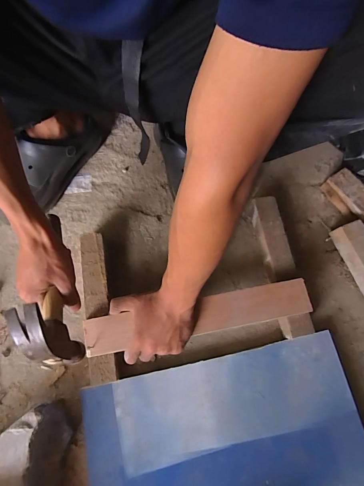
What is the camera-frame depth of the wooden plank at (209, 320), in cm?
46.9
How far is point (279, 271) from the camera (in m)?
0.507
